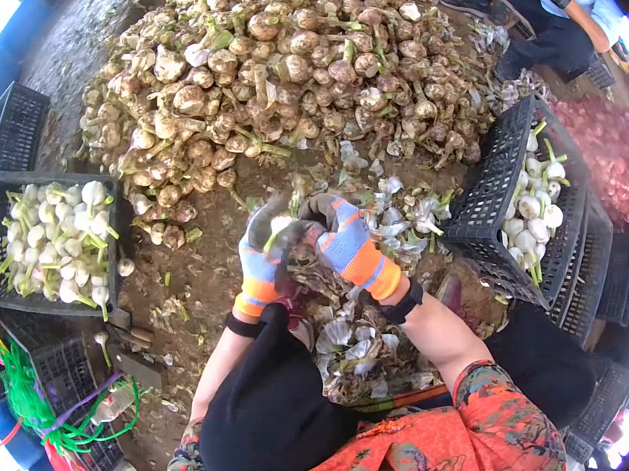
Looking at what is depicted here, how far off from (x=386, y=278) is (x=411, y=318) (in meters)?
0.072

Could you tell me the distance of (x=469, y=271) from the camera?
59.3 cm

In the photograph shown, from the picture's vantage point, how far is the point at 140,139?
15.38 inches

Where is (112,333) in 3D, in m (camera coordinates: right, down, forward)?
(-0.605, 0.301, 0.544)

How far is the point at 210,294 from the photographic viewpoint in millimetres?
561

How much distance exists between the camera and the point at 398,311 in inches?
12.34

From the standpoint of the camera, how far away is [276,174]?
57.8 centimetres

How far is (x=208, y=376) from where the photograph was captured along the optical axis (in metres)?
0.313

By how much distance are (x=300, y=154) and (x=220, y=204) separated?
8.66 inches

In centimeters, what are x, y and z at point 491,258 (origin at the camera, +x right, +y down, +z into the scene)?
(38.2, 4.9, 45.1)

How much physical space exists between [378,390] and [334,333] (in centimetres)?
18.1

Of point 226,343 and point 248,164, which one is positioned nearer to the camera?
point 226,343

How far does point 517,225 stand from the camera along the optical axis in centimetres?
46.6

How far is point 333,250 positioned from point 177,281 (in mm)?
447

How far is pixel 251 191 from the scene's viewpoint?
1.876 ft

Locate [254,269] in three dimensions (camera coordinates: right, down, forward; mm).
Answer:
(-81, 46, 335)

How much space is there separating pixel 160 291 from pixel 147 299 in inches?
2.09

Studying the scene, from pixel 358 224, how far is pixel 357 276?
0.201ft

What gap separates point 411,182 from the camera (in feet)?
1.927
